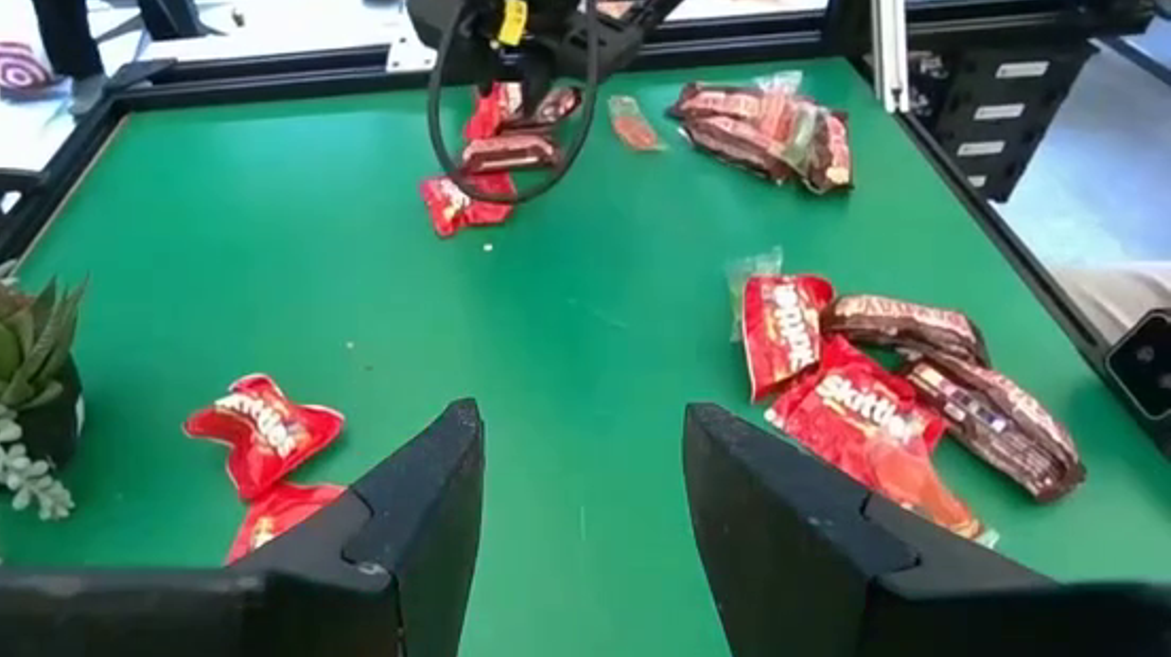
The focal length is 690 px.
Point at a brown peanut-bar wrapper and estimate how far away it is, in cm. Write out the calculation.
Position in the image: (1004, 424)
Edge pixels: (969, 449), (1016, 387)
Apparent size = sqrt((1016 - 969)^2 + (449 - 387)^2) = 78 px
True size ≈ 3.9 cm
Distance = focal length * true size / apparent size = 690 * 3.9 / 78 = 34.5 cm
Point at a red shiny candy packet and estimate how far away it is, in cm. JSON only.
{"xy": [276, 431], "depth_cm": 37.1}
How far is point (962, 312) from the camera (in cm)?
42.0
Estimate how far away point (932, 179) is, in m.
0.514
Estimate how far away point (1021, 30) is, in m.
0.633
